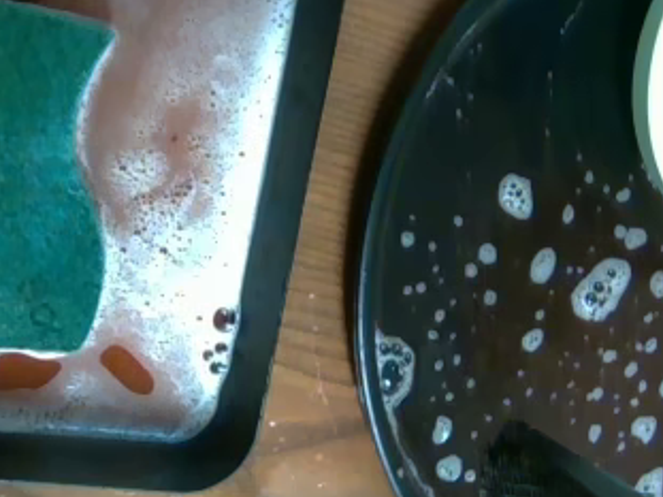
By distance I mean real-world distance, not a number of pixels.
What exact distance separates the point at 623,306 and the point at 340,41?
199 mm

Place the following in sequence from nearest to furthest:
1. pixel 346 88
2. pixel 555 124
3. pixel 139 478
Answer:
pixel 139 478, pixel 346 88, pixel 555 124

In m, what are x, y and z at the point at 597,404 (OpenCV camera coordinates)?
(0.129, 0.077, 0.377)

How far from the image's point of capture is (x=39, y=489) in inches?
10.18

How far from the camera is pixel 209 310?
0.890 ft

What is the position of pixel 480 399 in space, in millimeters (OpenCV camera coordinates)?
(67, 70, 343)

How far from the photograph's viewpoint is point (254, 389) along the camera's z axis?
0.892 feet

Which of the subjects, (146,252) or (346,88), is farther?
(346,88)

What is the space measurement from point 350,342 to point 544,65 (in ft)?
0.51

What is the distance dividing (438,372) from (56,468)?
0.566 feet

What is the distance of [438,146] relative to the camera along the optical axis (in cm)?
31.3

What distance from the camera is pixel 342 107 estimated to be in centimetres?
29.7

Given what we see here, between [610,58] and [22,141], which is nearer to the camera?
[22,141]

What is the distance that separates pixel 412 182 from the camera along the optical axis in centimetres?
31.0

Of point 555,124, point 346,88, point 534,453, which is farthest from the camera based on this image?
point 555,124

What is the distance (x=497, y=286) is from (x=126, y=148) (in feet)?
0.60

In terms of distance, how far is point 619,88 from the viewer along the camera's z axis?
355mm

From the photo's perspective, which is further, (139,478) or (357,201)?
(357,201)

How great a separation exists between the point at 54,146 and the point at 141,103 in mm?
41

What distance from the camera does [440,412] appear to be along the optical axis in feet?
1.09

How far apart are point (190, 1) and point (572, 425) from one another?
273mm

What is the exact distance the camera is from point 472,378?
33.9 centimetres

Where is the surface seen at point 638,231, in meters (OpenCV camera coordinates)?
(0.149, -0.009, 0.374)
